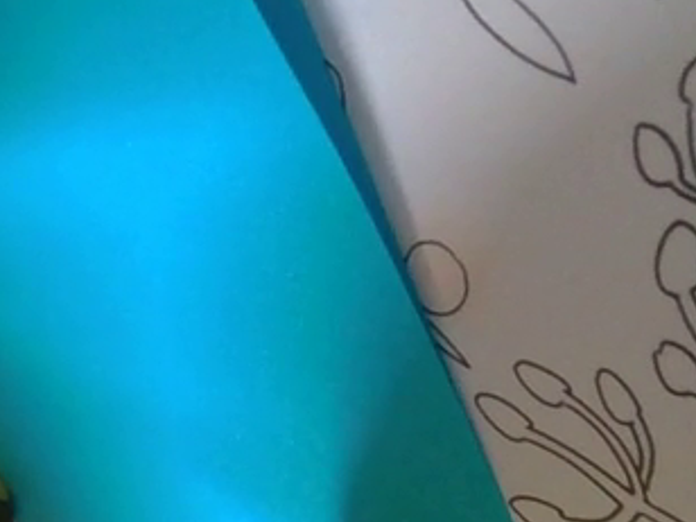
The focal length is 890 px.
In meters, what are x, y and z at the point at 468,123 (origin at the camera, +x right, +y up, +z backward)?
(0.010, 0.011, -0.071)

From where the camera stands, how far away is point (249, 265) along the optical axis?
0.299 ft

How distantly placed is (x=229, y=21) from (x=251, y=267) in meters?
0.03

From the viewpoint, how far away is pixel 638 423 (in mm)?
69

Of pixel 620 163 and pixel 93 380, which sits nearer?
pixel 620 163

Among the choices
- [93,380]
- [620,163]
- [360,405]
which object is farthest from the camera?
[93,380]

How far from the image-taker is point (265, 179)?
85 millimetres

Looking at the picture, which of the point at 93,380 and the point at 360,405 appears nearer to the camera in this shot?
the point at 360,405

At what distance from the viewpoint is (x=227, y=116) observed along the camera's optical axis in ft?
0.28

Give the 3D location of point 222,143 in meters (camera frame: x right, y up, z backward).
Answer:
(-0.012, 0.012, -0.088)

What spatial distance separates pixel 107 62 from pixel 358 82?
0.110 ft

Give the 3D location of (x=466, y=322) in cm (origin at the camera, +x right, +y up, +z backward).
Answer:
(1.0, -0.5, -7.6)

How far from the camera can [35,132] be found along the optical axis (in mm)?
109

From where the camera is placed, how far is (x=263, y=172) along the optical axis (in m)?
0.09

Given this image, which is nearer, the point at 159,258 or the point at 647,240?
the point at 647,240

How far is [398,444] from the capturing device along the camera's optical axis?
85 mm

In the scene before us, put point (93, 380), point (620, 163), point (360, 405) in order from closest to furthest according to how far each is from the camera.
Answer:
point (620, 163) < point (360, 405) < point (93, 380)

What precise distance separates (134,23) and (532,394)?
0.05m

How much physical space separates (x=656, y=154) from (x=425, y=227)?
0.069 feet

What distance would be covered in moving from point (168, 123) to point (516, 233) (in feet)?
0.13

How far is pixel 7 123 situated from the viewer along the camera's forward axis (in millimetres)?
112

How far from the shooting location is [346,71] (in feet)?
0.25
